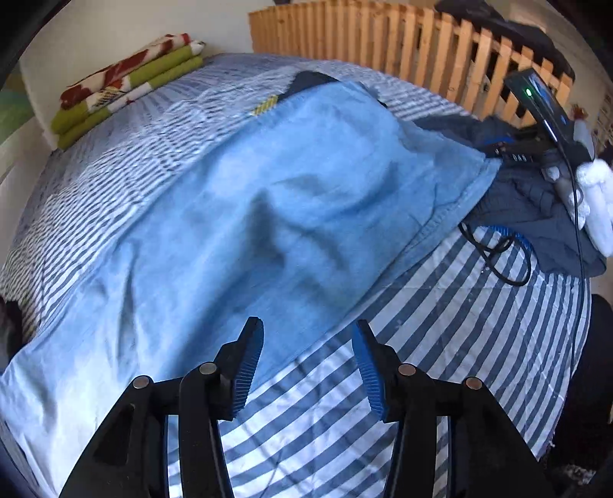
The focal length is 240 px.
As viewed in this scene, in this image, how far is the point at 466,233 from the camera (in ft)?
0.64

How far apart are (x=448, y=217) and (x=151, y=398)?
0.25m

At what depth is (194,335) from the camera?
0.472ft

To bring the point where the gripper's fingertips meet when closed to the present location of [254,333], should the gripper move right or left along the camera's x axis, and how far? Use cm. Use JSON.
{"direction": "left", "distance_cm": 2.3}

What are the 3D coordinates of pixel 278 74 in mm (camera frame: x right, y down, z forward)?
(-74, -483, 466)

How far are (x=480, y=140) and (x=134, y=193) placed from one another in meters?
0.50

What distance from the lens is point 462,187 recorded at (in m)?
0.19

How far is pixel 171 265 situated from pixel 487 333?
0.899ft

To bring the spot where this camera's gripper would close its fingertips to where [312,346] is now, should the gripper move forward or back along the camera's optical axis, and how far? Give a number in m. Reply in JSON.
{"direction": "forward", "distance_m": 0.024}

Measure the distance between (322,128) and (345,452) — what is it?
0.27 meters

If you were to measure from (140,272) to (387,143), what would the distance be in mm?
262

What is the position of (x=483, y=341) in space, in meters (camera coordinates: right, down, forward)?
(0.142, 0.065, 0.143)

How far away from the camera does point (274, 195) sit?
0.633ft

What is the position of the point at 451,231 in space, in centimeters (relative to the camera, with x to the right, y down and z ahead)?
(13.7, -2.9, 19.5)

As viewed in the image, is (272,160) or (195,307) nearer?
(195,307)

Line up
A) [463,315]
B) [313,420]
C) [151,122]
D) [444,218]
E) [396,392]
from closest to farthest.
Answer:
[396,392]
[313,420]
[463,315]
[444,218]
[151,122]

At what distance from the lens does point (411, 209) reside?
0.20 meters

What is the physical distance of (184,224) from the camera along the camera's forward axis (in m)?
0.20

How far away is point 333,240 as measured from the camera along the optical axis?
0.617 ft

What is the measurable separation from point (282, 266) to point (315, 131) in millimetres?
138

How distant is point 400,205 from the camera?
20.1 centimetres

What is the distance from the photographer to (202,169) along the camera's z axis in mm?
213

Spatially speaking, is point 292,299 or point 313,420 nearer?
point 313,420

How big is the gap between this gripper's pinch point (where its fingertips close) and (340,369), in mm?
46

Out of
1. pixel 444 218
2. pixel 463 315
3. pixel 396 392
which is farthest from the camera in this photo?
pixel 444 218

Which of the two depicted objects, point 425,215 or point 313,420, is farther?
point 425,215

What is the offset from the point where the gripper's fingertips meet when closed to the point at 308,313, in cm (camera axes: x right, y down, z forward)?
(0.1, 0.1, 3.1)
